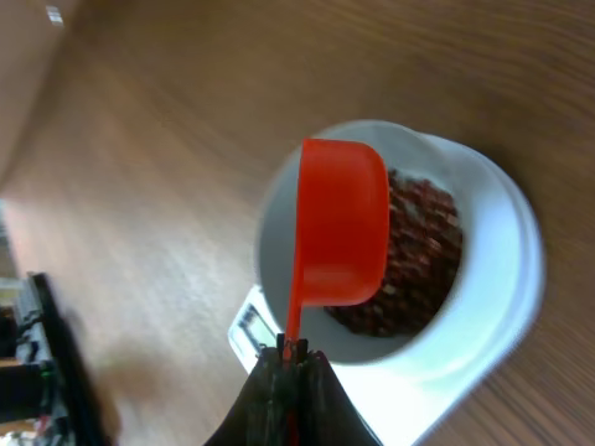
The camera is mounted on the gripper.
Q1. From the camera, how far is the surface at (590, 389)? [centimeters] Roughly is fine.
A1. 20 cm

Q2. Pick the nearer of the surface at (539, 30) and the surface at (201, 151).
A2. The surface at (539, 30)

Q3. farther from camera: the surface at (122, 274) than the surface at (291, 406)?
A3. Yes

Q4. How far away does the surface at (79, 37) sit from the point where this was shot? [centimeters] Roughly is fine.
A4. 72 cm

Q5. please estimate depth for the surface at (65, 162)
[centimeters] Roughly is fine.
A5. 65 cm

